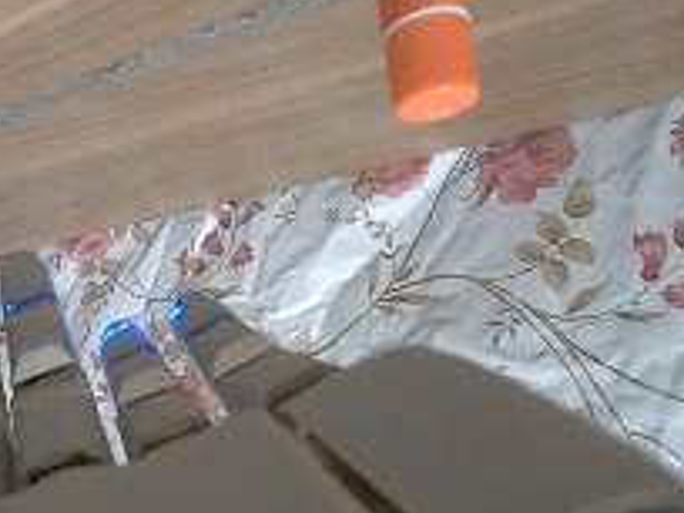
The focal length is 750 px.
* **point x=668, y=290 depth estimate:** 58.9 cm
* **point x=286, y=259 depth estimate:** 67.3 cm
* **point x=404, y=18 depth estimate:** 28.7 cm
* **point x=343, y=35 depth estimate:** 45.4 cm
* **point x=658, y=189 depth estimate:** 61.0 cm
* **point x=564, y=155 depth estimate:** 63.4 cm
